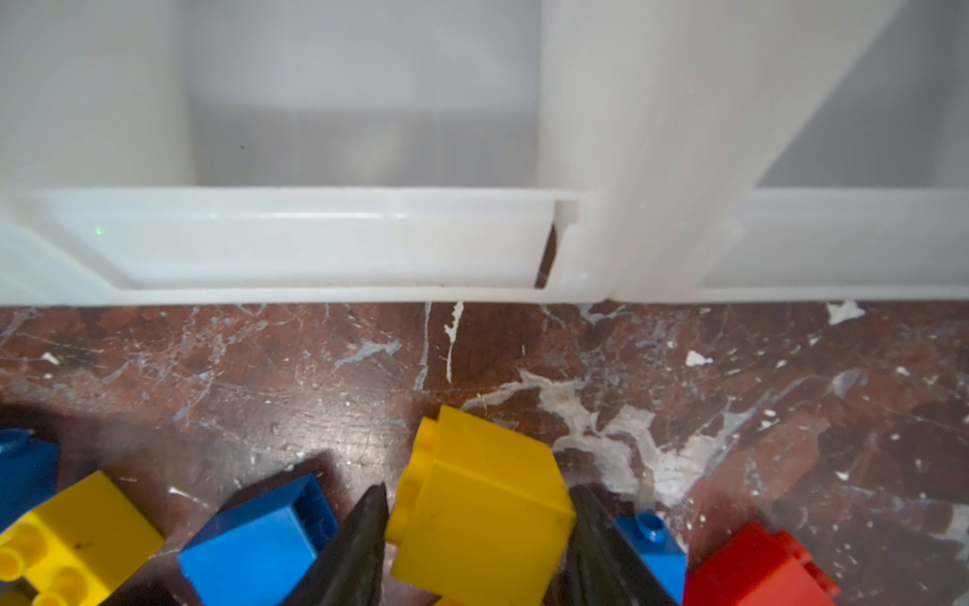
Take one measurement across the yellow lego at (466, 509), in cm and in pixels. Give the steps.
Physical size ≈ 4.4 cm
Opposite edges: (400, 484), (565, 548)
Apparent size = √((565 - 400)² + (548 - 484)²) = 177 px
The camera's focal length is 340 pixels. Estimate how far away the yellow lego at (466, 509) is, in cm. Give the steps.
Distance from the camera = focal length × physical size / apparent size = 340 × 4.4 / 177 = 8.5 cm
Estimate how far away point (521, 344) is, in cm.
11.0
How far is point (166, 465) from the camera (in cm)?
11.4
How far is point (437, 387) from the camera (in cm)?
11.2
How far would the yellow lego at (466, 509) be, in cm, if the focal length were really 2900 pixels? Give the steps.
Distance from the camera = focal length × physical size / apparent size = 2900 × 4.4 / 177 = 72.1 cm
